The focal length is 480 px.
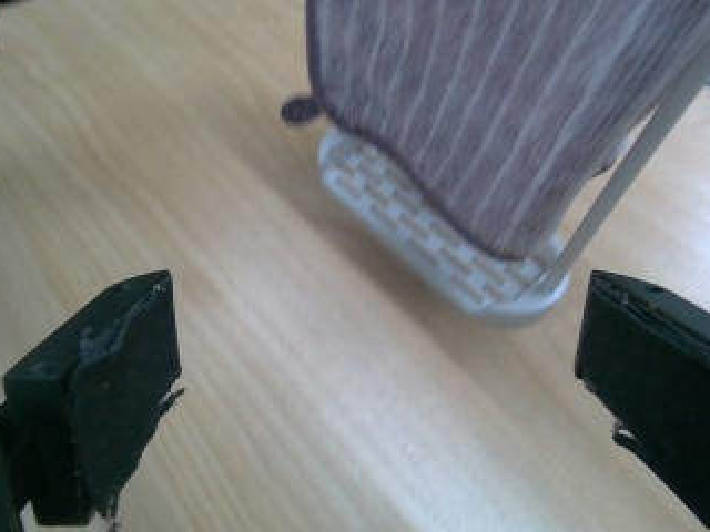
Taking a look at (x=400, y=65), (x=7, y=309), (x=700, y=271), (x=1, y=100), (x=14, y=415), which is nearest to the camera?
(x=14, y=415)

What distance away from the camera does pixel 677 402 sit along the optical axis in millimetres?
72

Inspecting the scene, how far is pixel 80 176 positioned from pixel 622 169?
30.0 centimetres

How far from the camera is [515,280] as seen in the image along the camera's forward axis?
0.870ft

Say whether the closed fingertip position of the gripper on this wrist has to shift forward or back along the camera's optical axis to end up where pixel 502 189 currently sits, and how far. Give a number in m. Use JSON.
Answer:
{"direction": "forward", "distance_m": 0.082}

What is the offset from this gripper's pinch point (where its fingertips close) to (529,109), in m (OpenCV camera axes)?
(0.057, -0.061, 0.058)

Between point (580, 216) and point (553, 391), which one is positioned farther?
point (580, 216)

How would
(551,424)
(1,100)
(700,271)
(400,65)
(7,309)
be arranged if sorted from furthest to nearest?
1. (1,100)
2. (700,271)
3. (7,309)
4. (551,424)
5. (400,65)

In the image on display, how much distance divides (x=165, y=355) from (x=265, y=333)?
16.2 cm

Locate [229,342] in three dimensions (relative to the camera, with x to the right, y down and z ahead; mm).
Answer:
(-63, 39, 241)

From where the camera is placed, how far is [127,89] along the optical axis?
351 mm

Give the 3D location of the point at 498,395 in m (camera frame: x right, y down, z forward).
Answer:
(0.067, 0.061, 0.230)

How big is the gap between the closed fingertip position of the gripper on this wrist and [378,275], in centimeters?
15.3

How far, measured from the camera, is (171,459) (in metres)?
0.21

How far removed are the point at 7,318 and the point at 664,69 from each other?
0.30m

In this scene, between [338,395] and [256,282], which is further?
[256,282]

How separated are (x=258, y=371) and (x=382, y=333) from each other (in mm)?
65

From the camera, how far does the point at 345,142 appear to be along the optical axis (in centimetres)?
31.0

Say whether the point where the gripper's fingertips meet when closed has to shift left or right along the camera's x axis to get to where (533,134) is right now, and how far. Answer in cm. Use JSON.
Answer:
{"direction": "right", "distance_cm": 5.9}

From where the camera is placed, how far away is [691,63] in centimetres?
14.0

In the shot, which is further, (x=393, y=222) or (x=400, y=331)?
(x=393, y=222)

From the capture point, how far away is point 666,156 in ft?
1.07

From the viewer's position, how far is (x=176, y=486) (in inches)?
7.90

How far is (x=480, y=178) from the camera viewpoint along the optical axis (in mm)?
200

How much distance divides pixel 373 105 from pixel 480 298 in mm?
113

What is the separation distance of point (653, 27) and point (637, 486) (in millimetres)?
181

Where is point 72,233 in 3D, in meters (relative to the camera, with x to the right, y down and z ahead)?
(-0.166, -0.019, 0.275)
